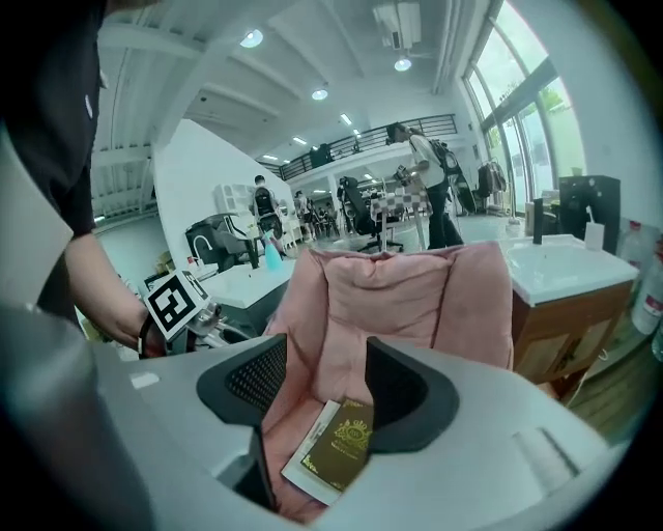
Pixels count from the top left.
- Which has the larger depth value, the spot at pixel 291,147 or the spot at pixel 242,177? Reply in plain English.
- The spot at pixel 291,147 is farther.
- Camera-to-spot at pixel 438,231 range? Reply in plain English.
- That's 4.8 ft.
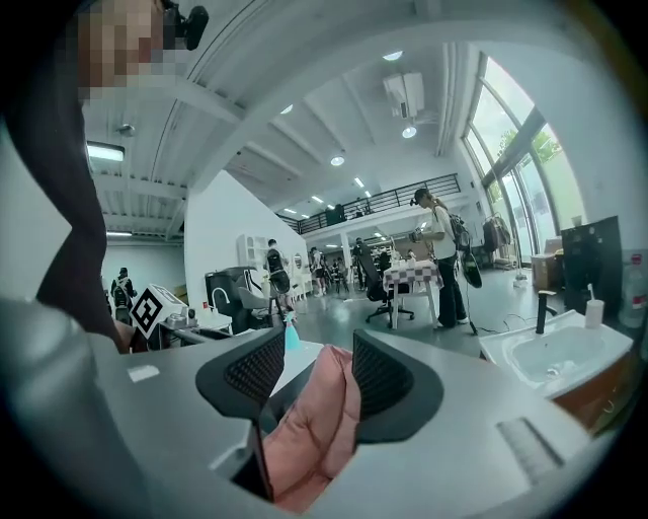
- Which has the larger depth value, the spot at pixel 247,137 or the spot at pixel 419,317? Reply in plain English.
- The spot at pixel 419,317 is farther.
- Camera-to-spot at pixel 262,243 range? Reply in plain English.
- That's 12.4 ft.
